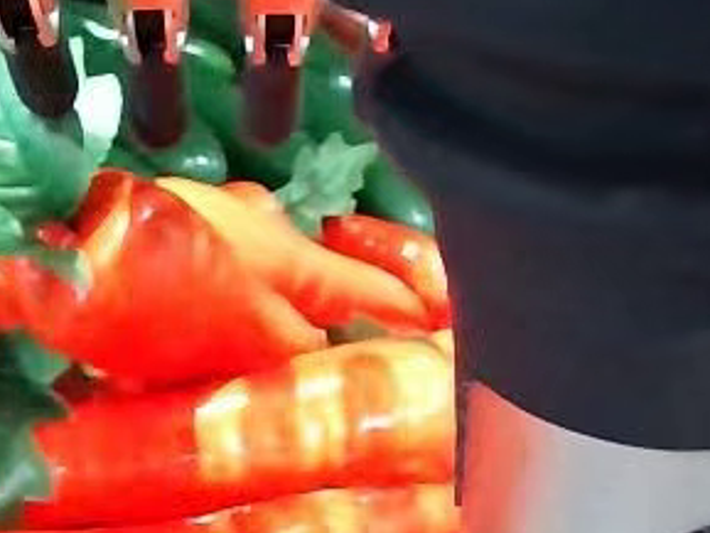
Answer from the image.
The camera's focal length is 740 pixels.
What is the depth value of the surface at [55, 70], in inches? about 5.8 inches
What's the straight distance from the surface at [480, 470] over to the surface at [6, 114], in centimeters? about 13.3 centimeters
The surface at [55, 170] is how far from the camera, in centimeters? about 15.5 centimeters
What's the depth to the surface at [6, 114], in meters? about 0.158 meters
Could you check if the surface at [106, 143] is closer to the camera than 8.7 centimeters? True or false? false
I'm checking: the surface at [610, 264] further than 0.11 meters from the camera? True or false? false
